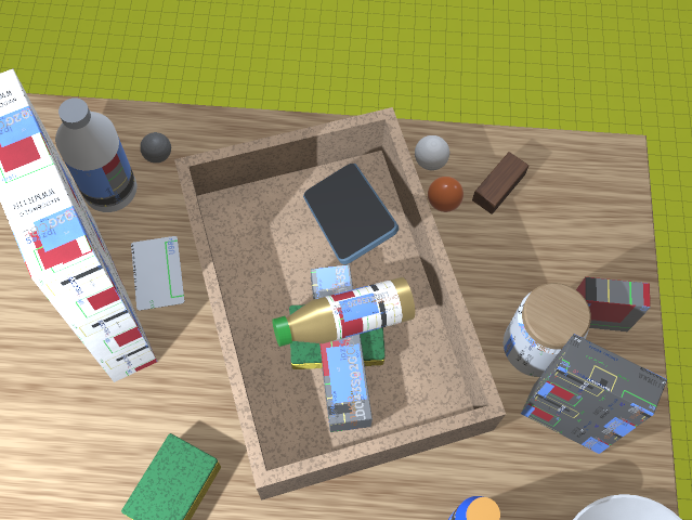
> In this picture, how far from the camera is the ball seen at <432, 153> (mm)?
1073 mm
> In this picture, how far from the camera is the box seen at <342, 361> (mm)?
967 mm
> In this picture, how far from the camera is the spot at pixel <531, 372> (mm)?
990 mm
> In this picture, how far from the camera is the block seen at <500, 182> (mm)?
1074 mm
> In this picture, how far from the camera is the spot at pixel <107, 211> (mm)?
1076 mm
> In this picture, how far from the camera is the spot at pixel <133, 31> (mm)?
1984 mm
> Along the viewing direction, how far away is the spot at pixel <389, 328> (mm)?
1024 mm
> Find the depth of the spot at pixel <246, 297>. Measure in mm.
1035 mm
